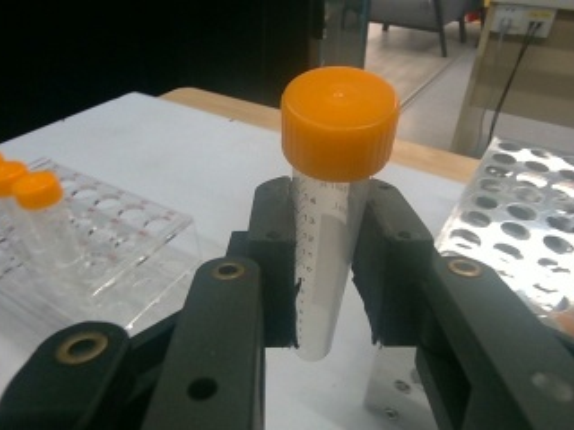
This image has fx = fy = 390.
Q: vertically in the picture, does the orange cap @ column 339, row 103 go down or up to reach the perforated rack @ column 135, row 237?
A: Down.
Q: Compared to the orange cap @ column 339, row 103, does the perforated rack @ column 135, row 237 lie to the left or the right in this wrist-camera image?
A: Left.
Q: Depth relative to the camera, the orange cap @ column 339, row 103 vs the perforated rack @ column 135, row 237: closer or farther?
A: Closer.
